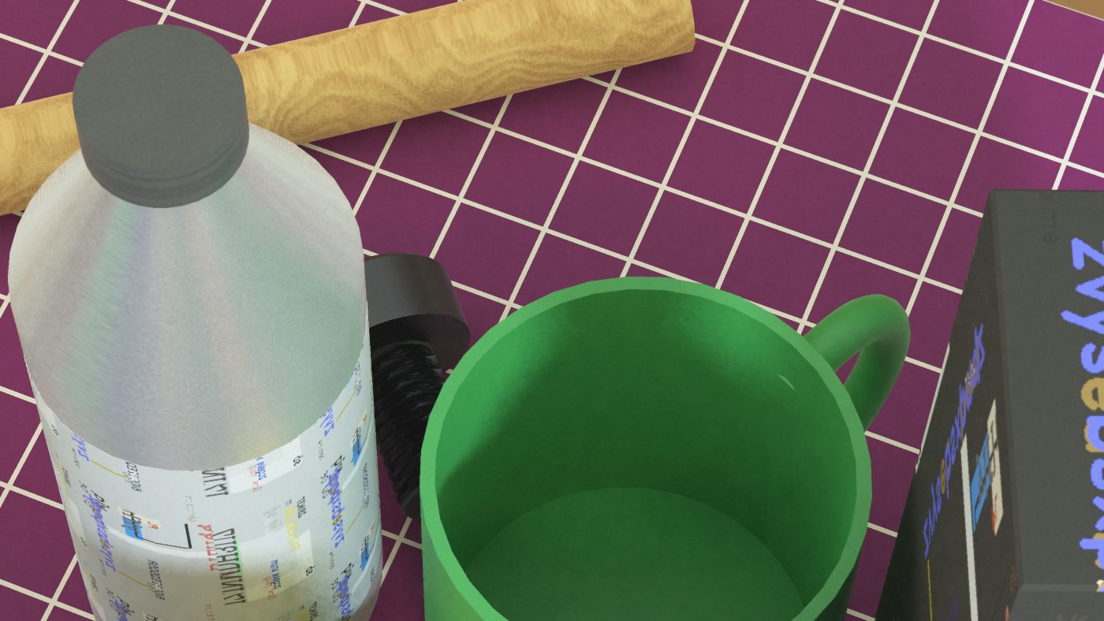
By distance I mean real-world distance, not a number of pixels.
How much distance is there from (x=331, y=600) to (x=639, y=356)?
0.085 metres

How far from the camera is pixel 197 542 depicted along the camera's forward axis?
2.138 feet

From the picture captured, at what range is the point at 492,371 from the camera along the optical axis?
670 millimetres

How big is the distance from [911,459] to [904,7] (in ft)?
0.415

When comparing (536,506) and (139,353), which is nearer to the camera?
(139,353)

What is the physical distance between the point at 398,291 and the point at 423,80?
0.069 m

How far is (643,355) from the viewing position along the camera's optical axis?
2.272ft

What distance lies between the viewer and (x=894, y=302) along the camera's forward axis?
2.274ft

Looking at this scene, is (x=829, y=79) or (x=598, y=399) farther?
(x=829, y=79)

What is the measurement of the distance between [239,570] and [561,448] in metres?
0.092

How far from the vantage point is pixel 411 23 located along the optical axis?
78.5 cm

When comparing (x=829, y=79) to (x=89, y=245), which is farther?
(x=829, y=79)

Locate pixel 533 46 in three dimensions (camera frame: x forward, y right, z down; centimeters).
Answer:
(78.6, -0.4, -6.4)

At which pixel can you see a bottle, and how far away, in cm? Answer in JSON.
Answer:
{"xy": [200, 350], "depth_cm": 59.7}

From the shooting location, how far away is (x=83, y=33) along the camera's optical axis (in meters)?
0.812

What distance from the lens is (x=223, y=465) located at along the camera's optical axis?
62.3 centimetres

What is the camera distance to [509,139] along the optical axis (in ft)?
2.621

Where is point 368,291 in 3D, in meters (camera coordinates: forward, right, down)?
(0.735, -0.041, -0.004)
